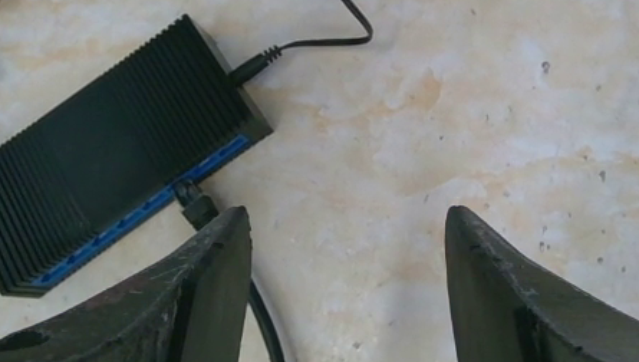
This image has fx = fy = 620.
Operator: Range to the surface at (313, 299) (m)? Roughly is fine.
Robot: ~0.29 metres
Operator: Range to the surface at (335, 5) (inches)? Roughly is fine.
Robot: ~12 inches
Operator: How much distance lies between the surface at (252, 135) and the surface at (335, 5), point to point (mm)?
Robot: ~80 millimetres
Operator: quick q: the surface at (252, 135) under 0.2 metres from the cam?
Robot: no
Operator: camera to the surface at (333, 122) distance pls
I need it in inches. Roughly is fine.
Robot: ~12 inches
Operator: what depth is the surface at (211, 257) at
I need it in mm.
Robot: ~109 millimetres
